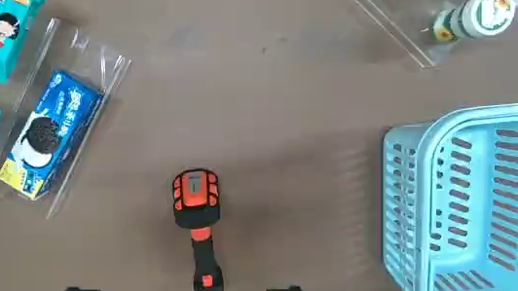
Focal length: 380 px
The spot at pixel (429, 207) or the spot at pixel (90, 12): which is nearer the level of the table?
The spot at pixel (90, 12)
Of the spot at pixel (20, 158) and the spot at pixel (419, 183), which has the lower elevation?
The spot at pixel (20, 158)
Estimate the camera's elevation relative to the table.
23.7in
